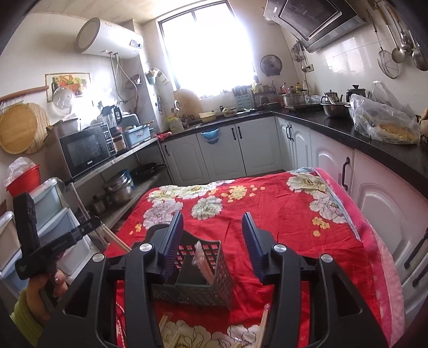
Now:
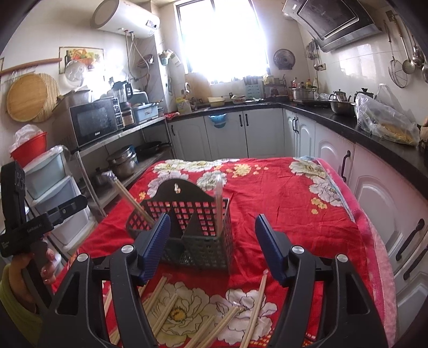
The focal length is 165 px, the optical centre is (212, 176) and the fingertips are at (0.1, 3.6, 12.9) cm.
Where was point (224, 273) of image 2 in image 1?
[224, 310]
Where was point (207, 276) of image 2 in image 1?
[207, 314]
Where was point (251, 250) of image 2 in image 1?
[251, 285]
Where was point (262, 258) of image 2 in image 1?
[262, 291]
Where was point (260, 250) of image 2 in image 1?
[259, 284]
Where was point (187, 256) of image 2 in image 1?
[185, 298]
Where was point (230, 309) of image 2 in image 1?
[232, 344]
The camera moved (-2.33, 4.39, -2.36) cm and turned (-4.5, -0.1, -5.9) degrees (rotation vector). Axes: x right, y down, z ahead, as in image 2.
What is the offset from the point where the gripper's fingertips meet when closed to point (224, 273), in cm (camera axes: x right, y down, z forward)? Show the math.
Same point in image 1: (224, 310)
Lens distortion: too large to triangulate
Depth by eye ≈ 26.3 cm
Right of the camera ≈ 2.1 cm
Down from the camera ≈ 17.8 cm
From the fingertips = (right, down, depth) - fingertips = (2.1, 17.8, 26.3) - (0.1, 3.6, 12.9) = (2.0, 14.2, 13.4) cm
Is that point where the fingertips would close? no
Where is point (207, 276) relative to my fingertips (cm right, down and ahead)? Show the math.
Same point in image 1: (207, 314)
Lens distortion: too large to triangulate
Depth by eye ≈ 26.0 cm
Right of the camera ≈ -1.0 cm
Down from the camera ≈ 18.3 cm
From the fingertips = (right, down, depth) - fingertips = (-1.0, 18.3, 26.0) - (0.1, 3.6, 12.9) = (-1.1, 14.7, 13.1) cm
Is that point where the fingertips would close? no
